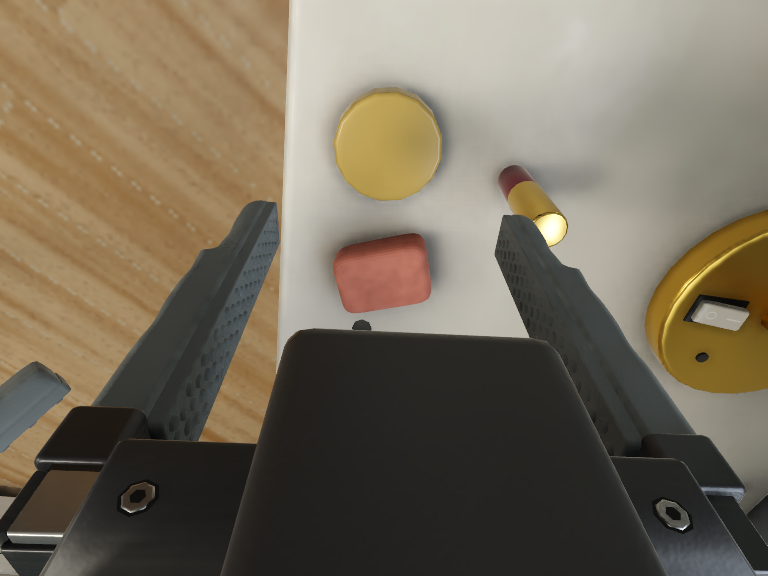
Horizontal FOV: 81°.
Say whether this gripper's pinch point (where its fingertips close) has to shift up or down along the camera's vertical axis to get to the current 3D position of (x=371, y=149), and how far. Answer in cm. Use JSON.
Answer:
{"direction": "up", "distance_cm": 5.5}

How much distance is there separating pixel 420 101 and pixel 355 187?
5.9 cm

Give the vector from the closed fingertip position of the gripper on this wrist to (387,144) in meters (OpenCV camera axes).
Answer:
(0.000, -0.057, 0.082)

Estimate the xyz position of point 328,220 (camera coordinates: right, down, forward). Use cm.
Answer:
(-3.6, -4.4, 29.2)

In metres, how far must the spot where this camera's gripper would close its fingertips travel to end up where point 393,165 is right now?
0.100

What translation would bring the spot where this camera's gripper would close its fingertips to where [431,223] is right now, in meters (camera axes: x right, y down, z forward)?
(0.029, -0.020, 0.126)

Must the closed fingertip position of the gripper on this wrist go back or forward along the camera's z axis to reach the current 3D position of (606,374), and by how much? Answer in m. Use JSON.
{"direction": "back", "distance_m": 0.073}

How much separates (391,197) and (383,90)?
0.190 feet

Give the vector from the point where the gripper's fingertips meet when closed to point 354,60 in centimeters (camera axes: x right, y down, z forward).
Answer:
(-1.8, -10.0, 7.4)

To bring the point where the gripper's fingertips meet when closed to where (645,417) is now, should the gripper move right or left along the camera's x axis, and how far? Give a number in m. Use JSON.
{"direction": "right", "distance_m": 0.047}

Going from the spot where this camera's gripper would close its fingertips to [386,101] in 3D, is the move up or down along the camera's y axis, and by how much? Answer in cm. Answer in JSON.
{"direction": "up", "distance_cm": 7.6}

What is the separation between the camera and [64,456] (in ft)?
0.223

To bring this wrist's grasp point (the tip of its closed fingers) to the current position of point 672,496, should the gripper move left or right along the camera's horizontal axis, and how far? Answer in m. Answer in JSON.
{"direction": "right", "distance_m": 0.036}

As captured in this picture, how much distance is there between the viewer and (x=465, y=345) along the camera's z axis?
50mm

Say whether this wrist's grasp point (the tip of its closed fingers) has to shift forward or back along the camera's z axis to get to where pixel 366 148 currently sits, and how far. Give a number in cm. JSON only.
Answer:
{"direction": "forward", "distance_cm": 8.3}

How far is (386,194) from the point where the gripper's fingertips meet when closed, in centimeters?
10.3

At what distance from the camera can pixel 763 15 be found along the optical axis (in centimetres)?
23.0

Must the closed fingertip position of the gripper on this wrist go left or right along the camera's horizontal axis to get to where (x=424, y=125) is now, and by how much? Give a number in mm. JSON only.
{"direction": "right", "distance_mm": 20}

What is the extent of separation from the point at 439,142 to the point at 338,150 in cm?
5.6

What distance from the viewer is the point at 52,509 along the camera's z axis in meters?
0.062
